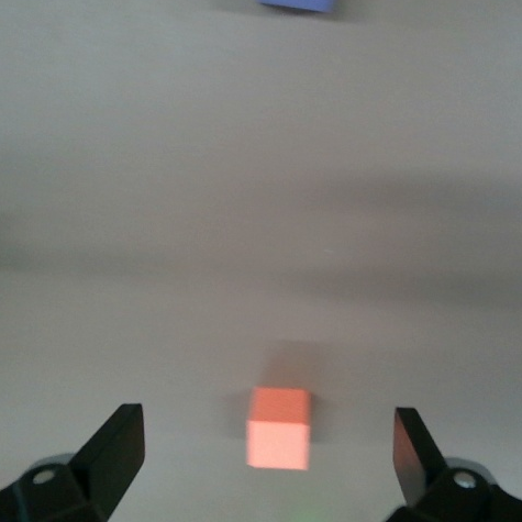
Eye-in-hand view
The physical width of the block at (279,412) comes out to 7 cm.
